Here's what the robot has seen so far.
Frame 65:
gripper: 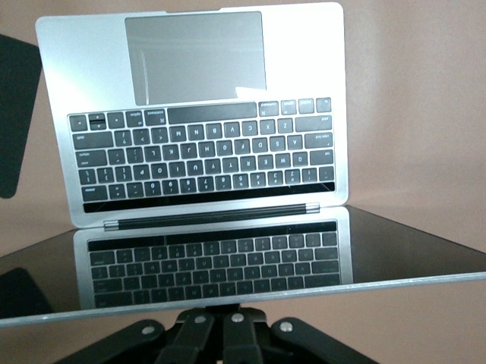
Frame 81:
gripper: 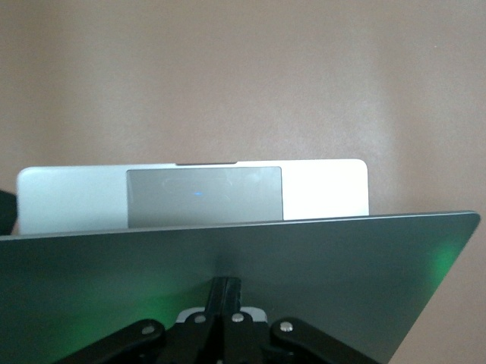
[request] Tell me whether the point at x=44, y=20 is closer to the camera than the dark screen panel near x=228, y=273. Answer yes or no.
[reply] No
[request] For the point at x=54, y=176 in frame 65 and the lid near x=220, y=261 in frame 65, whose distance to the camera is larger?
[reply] The point at x=54, y=176 in frame 65
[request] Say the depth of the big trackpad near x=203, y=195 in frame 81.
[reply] 258 millimeters
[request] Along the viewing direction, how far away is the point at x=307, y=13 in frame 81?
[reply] 280 millimeters
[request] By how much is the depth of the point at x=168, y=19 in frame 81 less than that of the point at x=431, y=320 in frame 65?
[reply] 103 millimeters
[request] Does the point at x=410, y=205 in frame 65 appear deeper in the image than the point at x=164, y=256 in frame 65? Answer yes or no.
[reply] Yes
